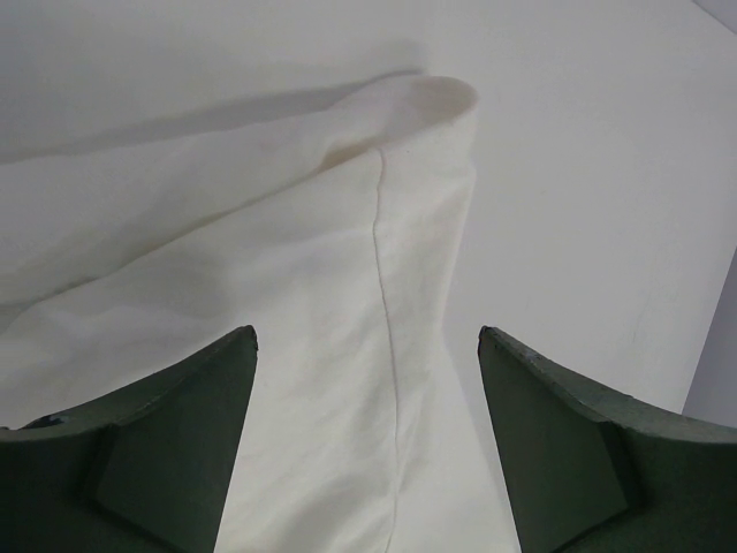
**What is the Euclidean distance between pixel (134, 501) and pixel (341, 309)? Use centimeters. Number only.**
12.9

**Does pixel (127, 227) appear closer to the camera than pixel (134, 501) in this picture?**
no

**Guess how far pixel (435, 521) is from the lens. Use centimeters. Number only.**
29.4

